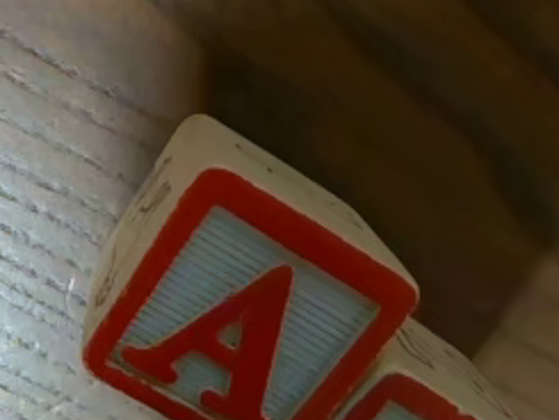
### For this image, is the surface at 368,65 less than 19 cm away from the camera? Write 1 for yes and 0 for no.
1

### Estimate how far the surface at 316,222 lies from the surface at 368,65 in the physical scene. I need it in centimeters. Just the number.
3

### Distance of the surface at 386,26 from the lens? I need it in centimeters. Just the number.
11

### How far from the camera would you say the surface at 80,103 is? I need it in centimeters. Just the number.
10

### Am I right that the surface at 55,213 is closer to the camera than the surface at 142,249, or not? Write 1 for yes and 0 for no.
0

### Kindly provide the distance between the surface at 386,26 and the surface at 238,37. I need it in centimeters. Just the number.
2

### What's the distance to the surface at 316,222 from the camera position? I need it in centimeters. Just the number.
8

